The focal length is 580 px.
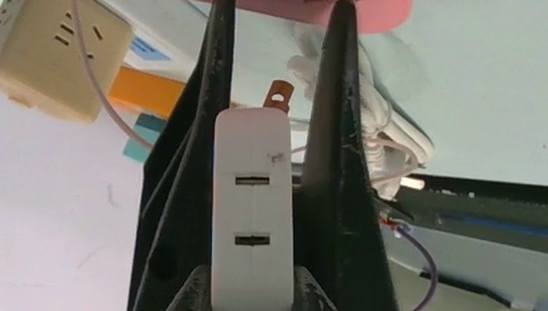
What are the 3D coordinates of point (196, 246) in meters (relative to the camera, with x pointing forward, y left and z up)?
(0.152, 0.021, -0.024)

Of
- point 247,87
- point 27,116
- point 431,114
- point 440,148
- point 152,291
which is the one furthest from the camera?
point 27,116

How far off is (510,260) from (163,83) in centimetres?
41.4

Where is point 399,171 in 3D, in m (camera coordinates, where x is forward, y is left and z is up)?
(0.375, -0.081, -0.011)

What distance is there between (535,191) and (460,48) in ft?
0.593

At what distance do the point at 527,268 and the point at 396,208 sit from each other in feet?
0.548

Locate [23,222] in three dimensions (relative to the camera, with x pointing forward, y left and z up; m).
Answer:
(0.798, 0.357, -0.095)

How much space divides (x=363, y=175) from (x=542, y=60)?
4.62 inches

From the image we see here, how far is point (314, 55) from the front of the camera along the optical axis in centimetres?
28.4

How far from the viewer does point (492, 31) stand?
23.1 cm

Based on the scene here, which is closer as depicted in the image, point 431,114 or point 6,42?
point 6,42

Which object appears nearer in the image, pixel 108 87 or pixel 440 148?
pixel 108 87

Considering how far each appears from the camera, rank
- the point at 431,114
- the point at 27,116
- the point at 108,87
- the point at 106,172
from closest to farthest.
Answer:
1. the point at 108,87
2. the point at 431,114
3. the point at 27,116
4. the point at 106,172

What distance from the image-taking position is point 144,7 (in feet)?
1.016

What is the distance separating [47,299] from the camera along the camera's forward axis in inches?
32.05

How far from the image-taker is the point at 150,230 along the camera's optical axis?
186mm

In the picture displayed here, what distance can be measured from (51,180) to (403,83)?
0.639 m

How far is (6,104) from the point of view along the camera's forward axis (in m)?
0.785

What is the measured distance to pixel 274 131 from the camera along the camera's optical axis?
12.5 cm

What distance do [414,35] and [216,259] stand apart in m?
0.178

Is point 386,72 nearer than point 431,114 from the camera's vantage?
Yes

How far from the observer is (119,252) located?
0.867 metres

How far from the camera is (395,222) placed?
678mm
